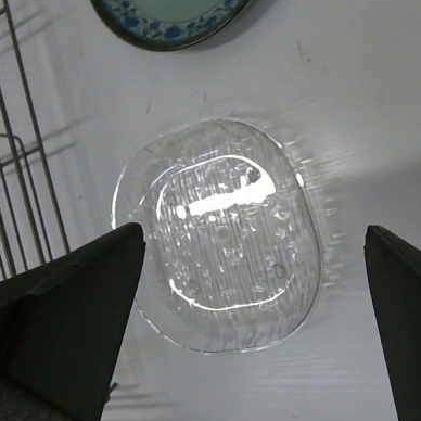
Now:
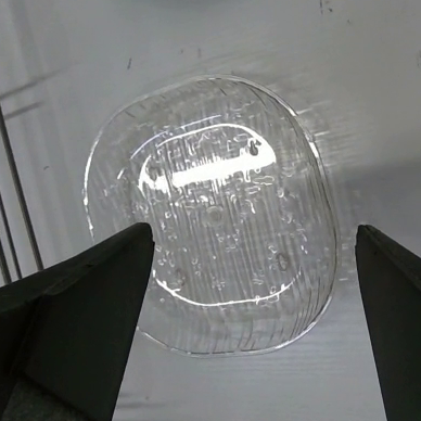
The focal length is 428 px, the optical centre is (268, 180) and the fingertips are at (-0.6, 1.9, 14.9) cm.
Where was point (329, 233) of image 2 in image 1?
[314, 245]
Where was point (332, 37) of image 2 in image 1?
[311, 81]
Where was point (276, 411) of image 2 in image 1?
[278, 402]
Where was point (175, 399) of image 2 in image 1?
[191, 396]
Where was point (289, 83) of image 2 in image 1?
[277, 120]
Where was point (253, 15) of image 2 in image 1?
[247, 66]
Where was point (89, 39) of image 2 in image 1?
[115, 89]
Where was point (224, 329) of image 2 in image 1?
[231, 331]
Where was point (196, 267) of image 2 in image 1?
[207, 278]
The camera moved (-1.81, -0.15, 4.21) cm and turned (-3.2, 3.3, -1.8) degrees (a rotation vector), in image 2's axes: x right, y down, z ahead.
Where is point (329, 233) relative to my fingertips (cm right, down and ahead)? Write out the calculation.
In image 1: (314, 245)
Lens distortion: small
Without the rotation = (314, 245) rotated by (3.2, -3.3, 1.8) degrees = (287, 222)
Shift in x = 287 - 329 = -42 px
Pixels from centre = 287 - 268 = 19 px
Depth = (focal length · move right - pixels from centre · move ahead) / shift = (428 · (-1.81) - 19 · 4.21) / (-42) = (-774.68 - 79.99) / (-42) = -854.67 / (-42) = 20.3 cm
Right of the camera = (x - centre x) · depth / focal length = (329 - 268) · 20.3 / 428 = 2.9 cm
Down from the camera = (y - centre y) · depth / focal length = (233 - 180) · 20.3 / 428 = 2.5 cm
Offset = (right, down, depth) - fingertips = (2.9, 2.5, 20.3) - (-0.6, 1.9, 14.9) = (3.5, 0.6, 5.4) cm
Between the fingers? no
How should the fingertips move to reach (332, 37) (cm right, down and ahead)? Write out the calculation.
In image 1: (311, 81)
Lens distortion: small
Without the rotation = (311, 81) rotated by (3.2, -3.3, 1.8) degrees = (290, 57)
Shift in x = 290 - 332 = -42 px
Pixels from centre = 290 - 268 = 22 px
Depth = (focal length · move right - pixels from centre · move ahead) / shift = (428 · (-1.81) - 22 · 4.21) / (-42) = (-774.68 - 92.62) / (-42) = -867.3 / (-42) = 20.6 cm
Right of the camera = (x - centre x) · depth / focal length = (332 - 268) · 20.6 / 428 = 3.1 cm
Down from the camera = (y - centre y) · depth / focal length = (37 - 180) · 20.6 / 428 = -6.9 cm
Offset = (right, down, depth) - fingertips = (3.1, -6.9, 20.6) - (-0.6, 1.9, 14.9) = (3.7, -8.8, 5.7) cm
Between the fingers? no
